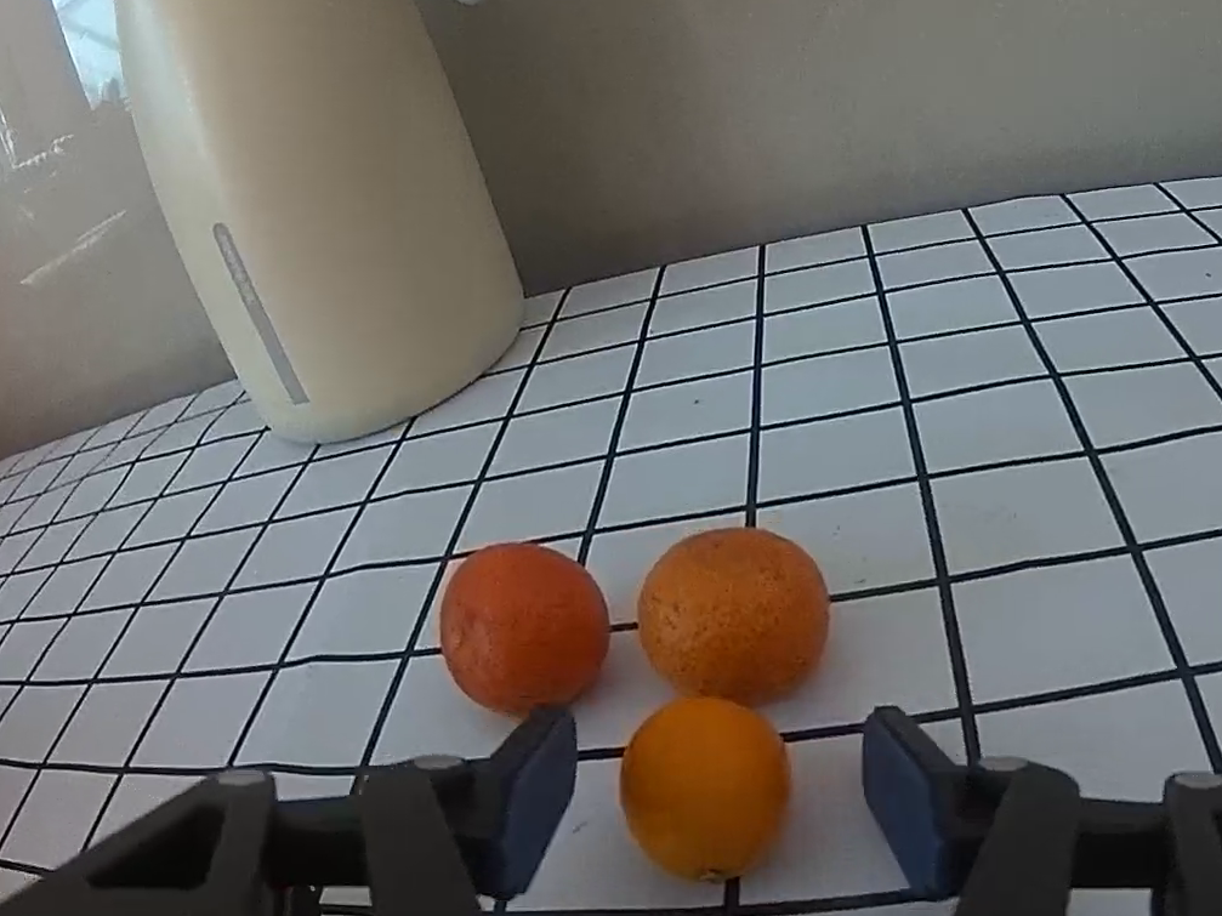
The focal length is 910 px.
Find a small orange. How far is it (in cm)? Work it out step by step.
Position in the image: (703, 786)
Endpoints: (619, 788), (790, 788)
Size in pixels = 790 - 619 = 171 px
Physical size ≈ 2.9 cm
Distance from the camera = focal length * physical size / size in pixels = 910 * 2.9 / 171 = 15.4 cm
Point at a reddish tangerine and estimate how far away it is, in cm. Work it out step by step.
Position in the image: (524, 624)
Endpoints: (440, 650), (607, 605)
Size in pixels = sqrt((607 - 440)^2 + (650 - 605)^2) = 173 px
Physical size ≈ 3.8 cm
Distance from the camera = focal length * physical size / size in pixels = 910 * 3.8 / 173 = 20.0 cm
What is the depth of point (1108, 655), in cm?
17.4
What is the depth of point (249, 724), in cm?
22.2
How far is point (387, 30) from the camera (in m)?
0.28
